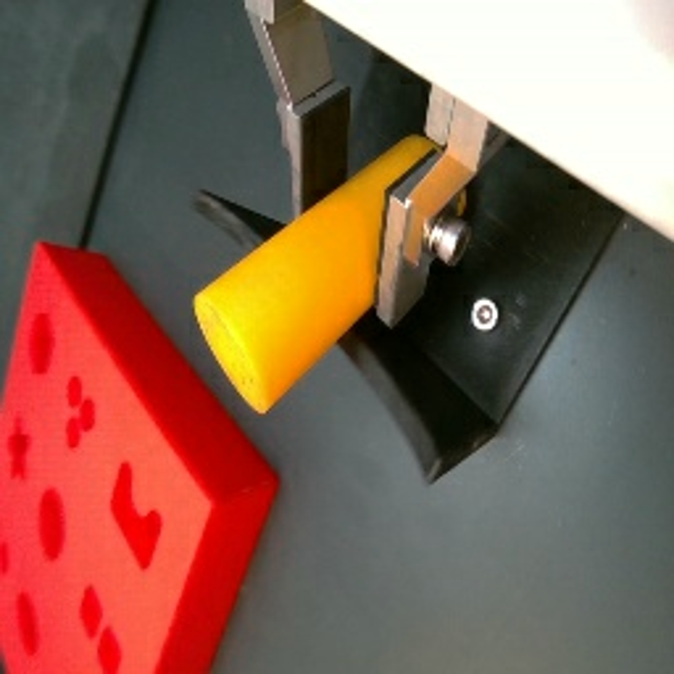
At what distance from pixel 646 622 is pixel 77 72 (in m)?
0.415

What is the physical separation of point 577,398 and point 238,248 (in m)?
0.191

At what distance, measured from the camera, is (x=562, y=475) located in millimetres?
156

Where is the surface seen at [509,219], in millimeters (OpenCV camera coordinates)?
(71, -36, 162)

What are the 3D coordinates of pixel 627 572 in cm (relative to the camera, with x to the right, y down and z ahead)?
(10.5, 6.2, 14.4)

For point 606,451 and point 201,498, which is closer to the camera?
point 606,451

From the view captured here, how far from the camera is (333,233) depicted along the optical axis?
144 mm

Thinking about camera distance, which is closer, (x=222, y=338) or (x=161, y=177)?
(x=222, y=338)

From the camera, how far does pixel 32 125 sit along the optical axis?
32.0 cm

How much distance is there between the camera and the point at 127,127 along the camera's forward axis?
32.8 centimetres

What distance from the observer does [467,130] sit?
106 mm

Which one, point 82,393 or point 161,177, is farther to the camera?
point 161,177

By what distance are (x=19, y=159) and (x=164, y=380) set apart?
0.210 metres

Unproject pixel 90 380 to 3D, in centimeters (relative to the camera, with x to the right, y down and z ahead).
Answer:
(-14.8, 1.9, 25.4)

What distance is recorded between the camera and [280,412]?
0.234 meters

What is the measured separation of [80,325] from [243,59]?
0.164 metres

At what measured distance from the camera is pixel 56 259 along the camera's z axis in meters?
0.297

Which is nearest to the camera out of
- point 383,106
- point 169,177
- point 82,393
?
point 383,106

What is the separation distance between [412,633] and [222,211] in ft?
0.532

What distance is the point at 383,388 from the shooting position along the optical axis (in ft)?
0.432

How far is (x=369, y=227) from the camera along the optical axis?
14.9 cm

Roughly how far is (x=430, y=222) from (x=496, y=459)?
0.087 m

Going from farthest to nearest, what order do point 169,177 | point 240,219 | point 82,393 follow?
point 169,177 > point 82,393 > point 240,219
